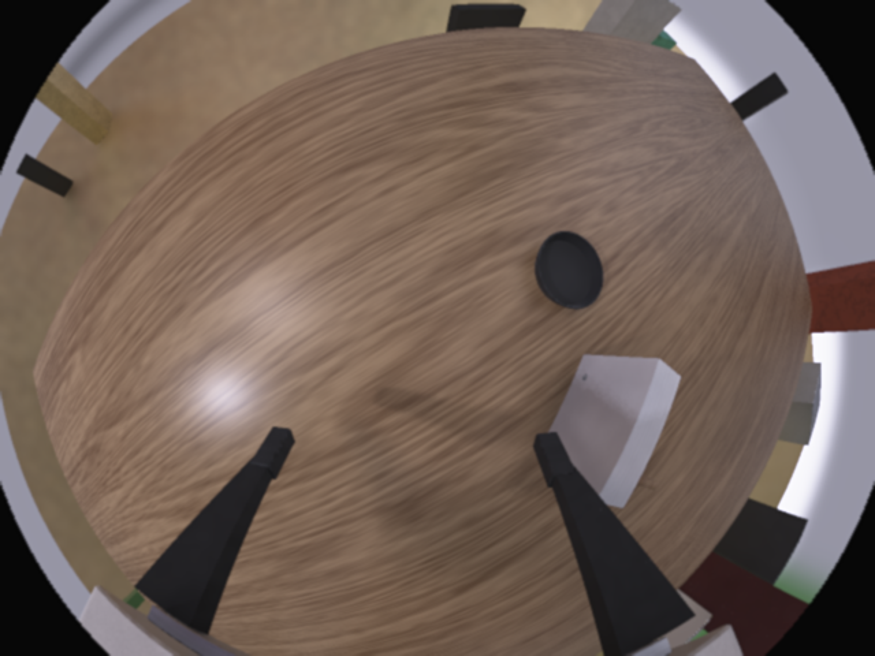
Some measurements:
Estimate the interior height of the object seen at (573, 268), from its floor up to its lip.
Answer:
1.0 centimetres
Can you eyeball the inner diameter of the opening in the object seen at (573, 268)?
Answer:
5.1 centimetres
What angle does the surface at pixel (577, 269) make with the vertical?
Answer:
90°
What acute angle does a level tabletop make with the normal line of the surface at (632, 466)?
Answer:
90°
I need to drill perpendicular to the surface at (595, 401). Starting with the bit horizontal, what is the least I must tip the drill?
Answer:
0°
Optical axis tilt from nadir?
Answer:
8°
